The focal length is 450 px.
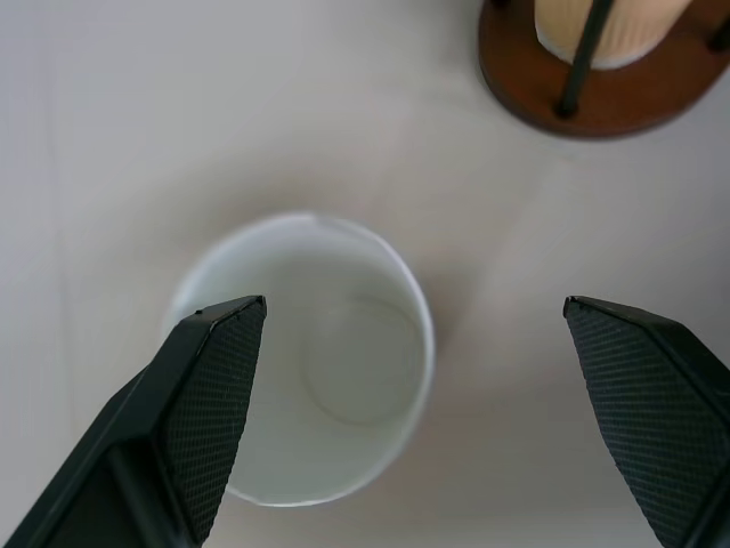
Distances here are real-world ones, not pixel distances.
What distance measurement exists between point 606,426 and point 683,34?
184 mm

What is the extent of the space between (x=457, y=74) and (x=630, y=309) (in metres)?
0.16

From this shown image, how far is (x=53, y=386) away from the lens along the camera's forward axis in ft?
0.74

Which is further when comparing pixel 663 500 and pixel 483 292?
pixel 483 292

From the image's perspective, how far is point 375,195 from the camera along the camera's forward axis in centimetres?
20.5

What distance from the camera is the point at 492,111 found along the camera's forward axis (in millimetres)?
202

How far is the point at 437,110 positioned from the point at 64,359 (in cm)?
22.5

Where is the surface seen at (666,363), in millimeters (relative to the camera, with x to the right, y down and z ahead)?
(47, 14, 69)

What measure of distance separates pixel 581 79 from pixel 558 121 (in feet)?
0.06

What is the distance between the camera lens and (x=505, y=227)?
0.626 ft

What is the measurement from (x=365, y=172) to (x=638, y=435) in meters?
0.16

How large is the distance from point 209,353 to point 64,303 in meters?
0.21

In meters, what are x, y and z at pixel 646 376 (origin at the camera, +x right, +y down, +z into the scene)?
(0.047, 0.017, 0.074)

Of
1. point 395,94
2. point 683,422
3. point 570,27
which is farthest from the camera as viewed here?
point 395,94

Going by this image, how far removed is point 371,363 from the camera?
0.18 m

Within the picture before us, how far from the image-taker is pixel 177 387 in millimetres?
62

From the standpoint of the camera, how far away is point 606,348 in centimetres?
8.7

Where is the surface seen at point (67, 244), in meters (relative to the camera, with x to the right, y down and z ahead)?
(-0.162, -0.017, 0.239)

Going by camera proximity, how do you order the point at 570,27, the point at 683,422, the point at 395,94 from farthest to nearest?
the point at 395,94 > the point at 570,27 > the point at 683,422

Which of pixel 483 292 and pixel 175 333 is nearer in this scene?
pixel 175 333

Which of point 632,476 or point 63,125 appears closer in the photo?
point 632,476

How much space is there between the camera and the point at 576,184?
189 mm

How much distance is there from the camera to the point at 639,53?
0.18 meters
